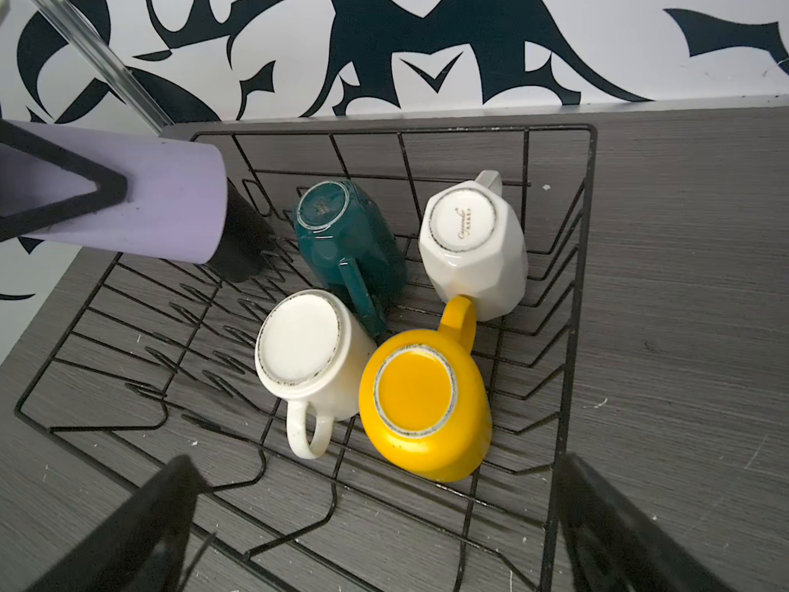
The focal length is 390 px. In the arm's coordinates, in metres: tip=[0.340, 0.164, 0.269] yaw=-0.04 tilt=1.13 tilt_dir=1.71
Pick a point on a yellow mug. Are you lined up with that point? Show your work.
Yellow mug: at (423, 391)
Where the gripper would land if lowered straight down: (492, 526)
Error right in the picture ≈ -0.017 m
Error up in the picture ≈ 0.059 m
Picture right, in the arm's axes = (cos(yaw), sin(yaw)) = (cos(-0.04), sin(-0.04)) = (0.999, -0.040)
Picture up, in the arm's axes = (-sin(yaw), cos(yaw)) = (0.040, 0.999)
Move = error right × picture right + error up × picture up = -0.017 × (0.999, -0.040) + 0.059 × (0.040, 0.999) = (-0.015, 0.060) m
Goal = tip + move = (0.340, 0.164) + (-0.015, 0.060) = (0.325, 0.224) m
Distance to move = √((-0.015)² + 0.060²) = 0.062 m
Lined up (within 0.02 m)? 0.062 ≥ 0.02, so no
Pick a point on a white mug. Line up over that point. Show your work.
White mug: at (315, 348)
Where the gripper would land if lowered straight down: (492, 526)
Error right in the picture ≈ -0.100 m
Error up in the picture ≈ 0.103 m
Picture right, in the arm's axes = (cos(yaw), sin(yaw)) = (cos(-0.04), sin(-0.04)) = (0.999, -0.040)
Picture up, in the arm's axes = (-sin(yaw), cos(yaw)) = (0.040, 0.999)
Move = error right × picture right + error up × picture up = -0.100 × (0.999, -0.040) + 0.103 × (0.040, 0.999) = (-0.096, 0.107) m
Goal = tip + move = (0.340, 0.164) + (-0.096, 0.107) = (0.244, 0.271) m
Distance to move = √((-0.096)² + 0.107²) = 0.144 m
Lined up before moving (within 0.02 m)? 0.144 ≥ 0.02, so no
